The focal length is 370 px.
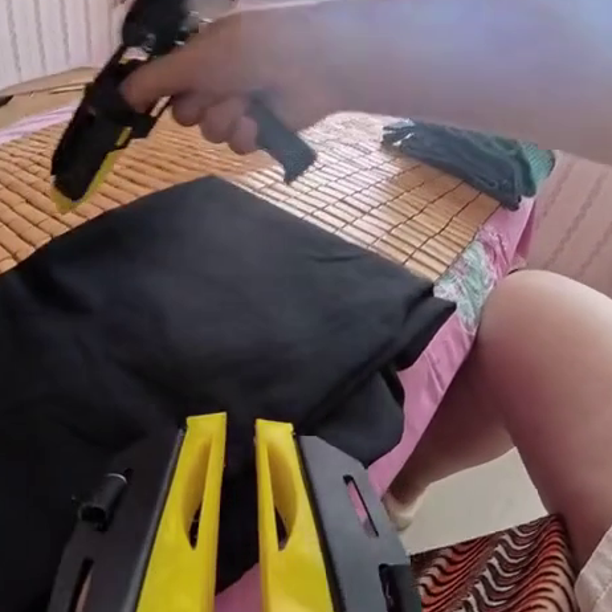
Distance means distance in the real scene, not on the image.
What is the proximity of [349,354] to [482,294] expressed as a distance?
30.4cm

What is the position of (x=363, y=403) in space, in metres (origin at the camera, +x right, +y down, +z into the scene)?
(0.038, 0.060, 0.231)

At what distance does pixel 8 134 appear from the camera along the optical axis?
697 millimetres

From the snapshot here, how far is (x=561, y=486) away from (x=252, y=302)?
30.2 centimetres

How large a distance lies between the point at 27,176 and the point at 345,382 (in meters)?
0.61

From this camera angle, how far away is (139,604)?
0.05 meters

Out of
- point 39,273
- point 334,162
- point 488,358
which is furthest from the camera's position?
point 334,162

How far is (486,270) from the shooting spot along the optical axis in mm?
516

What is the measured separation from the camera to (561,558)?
20.7 cm

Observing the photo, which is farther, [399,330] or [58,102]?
[58,102]

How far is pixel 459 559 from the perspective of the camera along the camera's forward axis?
0.31 meters

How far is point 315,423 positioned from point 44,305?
0.23m

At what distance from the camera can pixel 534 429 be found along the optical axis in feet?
1.04

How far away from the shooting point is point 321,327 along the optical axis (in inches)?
10.67

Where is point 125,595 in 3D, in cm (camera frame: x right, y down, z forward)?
(-3.3, 5.2, 4.9)

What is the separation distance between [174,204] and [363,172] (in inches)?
14.88

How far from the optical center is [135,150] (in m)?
0.59

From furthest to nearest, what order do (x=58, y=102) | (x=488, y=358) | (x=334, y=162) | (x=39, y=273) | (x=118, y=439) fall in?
1. (x=58, y=102)
2. (x=334, y=162)
3. (x=488, y=358)
4. (x=39, y=273)
5. (x=118, y=439)

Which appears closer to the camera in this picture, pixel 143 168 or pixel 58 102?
pixel 143 168

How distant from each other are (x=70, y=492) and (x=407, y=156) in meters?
0.82

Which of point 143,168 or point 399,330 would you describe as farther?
point 143,168

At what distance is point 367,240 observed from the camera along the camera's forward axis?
0.46m

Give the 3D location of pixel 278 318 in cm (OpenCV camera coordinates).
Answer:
(-2.0, 0.9, 27.6)
